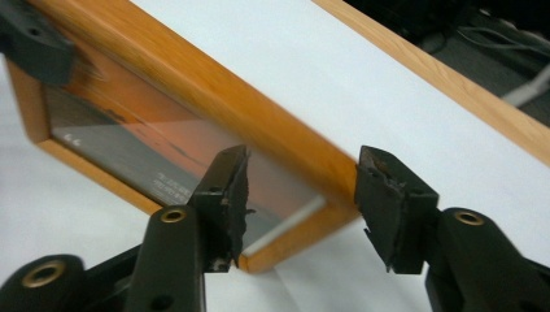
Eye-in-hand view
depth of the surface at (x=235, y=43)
37.5 centimetres
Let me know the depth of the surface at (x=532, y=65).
144.3 centimetres
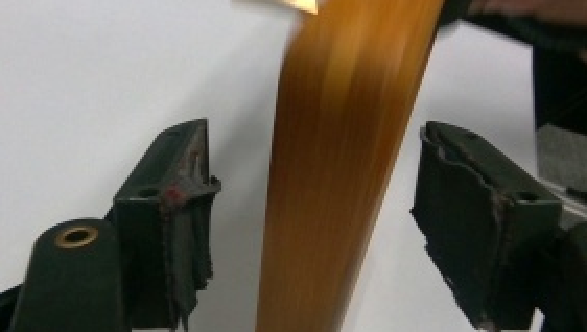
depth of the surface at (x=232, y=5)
42.8 centimetres
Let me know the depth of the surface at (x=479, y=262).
8.4 centimetres
